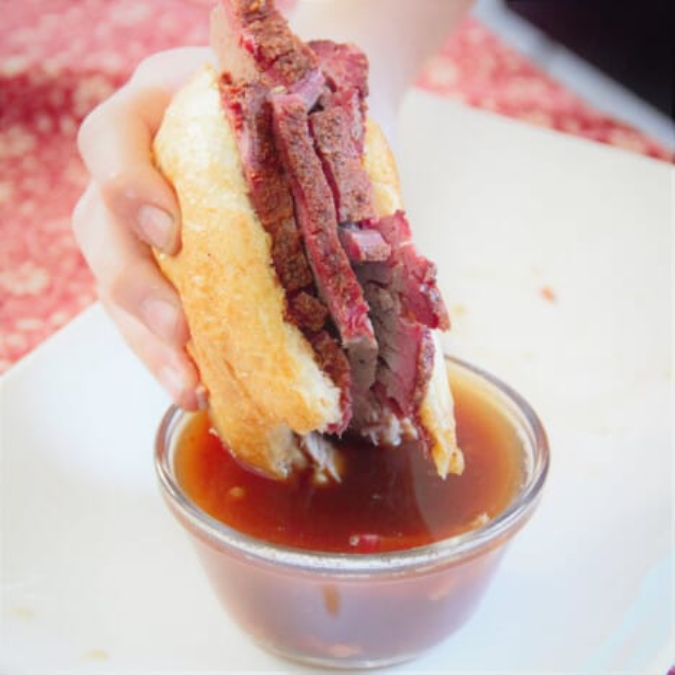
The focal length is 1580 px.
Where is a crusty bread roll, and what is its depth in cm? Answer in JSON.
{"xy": [253, 292], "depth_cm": 37.1}
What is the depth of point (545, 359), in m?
0.53
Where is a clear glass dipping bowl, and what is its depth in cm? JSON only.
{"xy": [358, 583], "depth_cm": 37.9}
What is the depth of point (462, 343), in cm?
54.1
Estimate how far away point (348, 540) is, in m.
0.39
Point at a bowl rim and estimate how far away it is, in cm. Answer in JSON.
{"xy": [371, 560], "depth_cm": 37.5}
